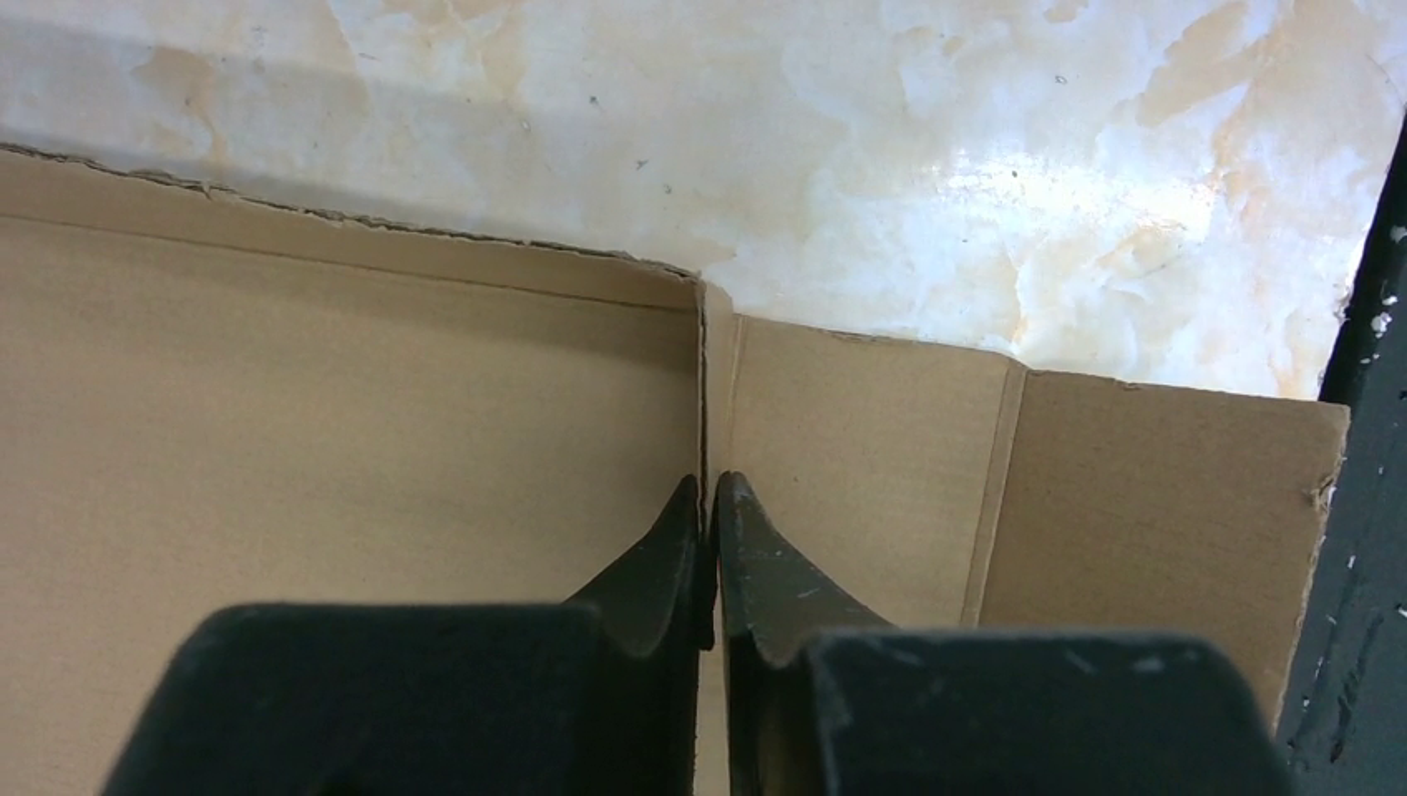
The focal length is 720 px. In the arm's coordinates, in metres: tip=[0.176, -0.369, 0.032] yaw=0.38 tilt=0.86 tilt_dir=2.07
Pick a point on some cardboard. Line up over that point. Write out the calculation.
Cardboard: at (364, 410)
Going straight down, the gripper lands at: (725, 479)
Offset right in the image ≈ -0.089 m
Offset up in the image ≈ 0.015 m
Image right, in the arm's axes = (cos(yaw), sin(yaw)) = (cos(0.38), sin(0.38)) = (0.929, 0.371)
Image up, in the arm's axes = (-sin(yaw), cos(yaw)) = (-0.371, 0.929)
Move = offset right · image right + offset up · image up = -0.089 · (0.929, 0.371) + 0.015 · (-0.371, 0.929) = (-0.088, -0.019) m
Target = tip + move = (0.176, -0.369) + (-0.088, -0.019) = (0.088, -0.388) m
Distance to move = √((-0.088)² + (-0.019)²) = 0.090 m
Lined up before moving (within 0.02 m)? 0.090 ≥ 0.02, so no
